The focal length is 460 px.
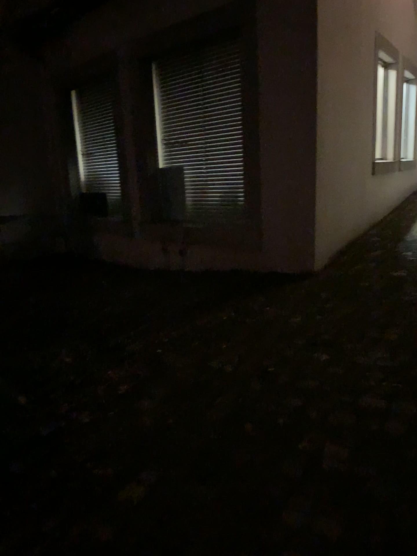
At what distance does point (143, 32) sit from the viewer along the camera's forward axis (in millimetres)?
4602

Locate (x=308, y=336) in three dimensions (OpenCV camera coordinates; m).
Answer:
(0.60, 0.38, 2.73)

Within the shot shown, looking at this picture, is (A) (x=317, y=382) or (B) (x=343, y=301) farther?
(B) (x=343, y=301)

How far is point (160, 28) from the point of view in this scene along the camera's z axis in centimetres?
439

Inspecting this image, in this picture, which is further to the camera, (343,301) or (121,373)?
(343,301)

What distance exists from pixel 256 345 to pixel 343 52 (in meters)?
2.84

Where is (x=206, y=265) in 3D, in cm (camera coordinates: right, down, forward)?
(-1, -7, 453)

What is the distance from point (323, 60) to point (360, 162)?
52.0 inches

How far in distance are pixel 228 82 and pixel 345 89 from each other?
1071 mm

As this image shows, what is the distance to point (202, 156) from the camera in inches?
188

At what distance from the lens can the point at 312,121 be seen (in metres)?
3.56

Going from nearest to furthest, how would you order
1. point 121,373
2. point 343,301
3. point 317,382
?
point 317,382 → point 121,373 → point 343,301

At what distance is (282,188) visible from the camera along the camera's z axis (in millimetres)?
3842

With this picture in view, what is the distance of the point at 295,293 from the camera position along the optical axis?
345cm

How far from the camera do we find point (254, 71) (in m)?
3.79

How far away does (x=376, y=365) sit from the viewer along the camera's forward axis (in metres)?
2.31

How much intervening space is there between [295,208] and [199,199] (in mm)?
1434

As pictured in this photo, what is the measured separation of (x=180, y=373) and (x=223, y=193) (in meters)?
2.49

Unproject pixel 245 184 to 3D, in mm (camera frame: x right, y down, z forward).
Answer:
(341, -787, 4148)

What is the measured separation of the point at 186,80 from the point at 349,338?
129 inches

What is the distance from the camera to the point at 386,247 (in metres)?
4.27

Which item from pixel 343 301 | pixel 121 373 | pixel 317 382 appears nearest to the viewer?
pixel 317 382
